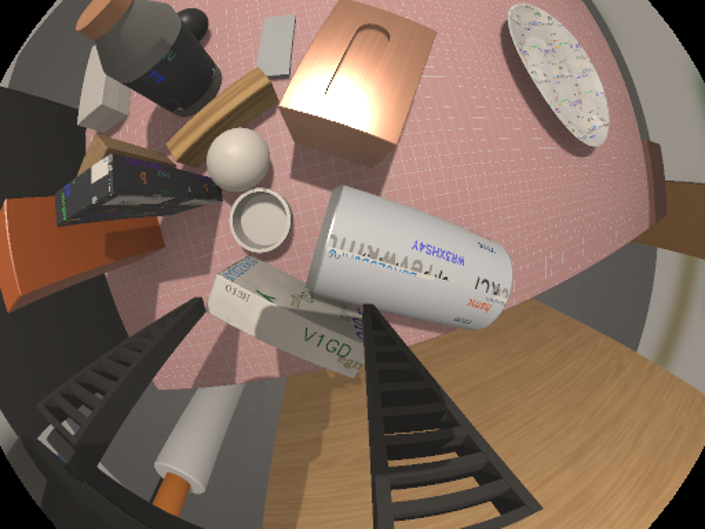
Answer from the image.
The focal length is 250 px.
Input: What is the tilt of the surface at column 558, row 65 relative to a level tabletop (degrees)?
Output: approximately 0 deg
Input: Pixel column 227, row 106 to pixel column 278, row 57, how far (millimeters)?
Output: approximately 66mm
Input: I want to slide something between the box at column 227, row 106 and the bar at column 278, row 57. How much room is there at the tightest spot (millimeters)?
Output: approximately 7mm
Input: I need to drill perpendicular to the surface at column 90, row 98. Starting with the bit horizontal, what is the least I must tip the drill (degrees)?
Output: approximately 90 deg
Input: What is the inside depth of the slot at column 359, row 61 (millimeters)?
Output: approximately 4mm
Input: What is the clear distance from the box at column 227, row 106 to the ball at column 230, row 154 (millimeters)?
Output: approximately 6mm
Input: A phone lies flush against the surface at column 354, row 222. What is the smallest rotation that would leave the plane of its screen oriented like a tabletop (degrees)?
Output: approximately 26 deg
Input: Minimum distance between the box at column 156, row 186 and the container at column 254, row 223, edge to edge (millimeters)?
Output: approximately 17mm
